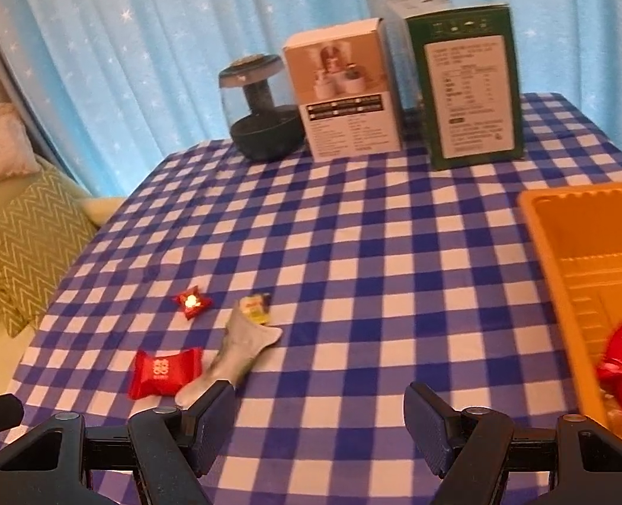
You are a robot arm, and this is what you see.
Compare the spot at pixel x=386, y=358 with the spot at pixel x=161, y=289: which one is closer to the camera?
The spot at pixel x=386, y=358
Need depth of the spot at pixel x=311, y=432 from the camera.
About 311 mm
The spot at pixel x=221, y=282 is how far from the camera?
About 490 mm
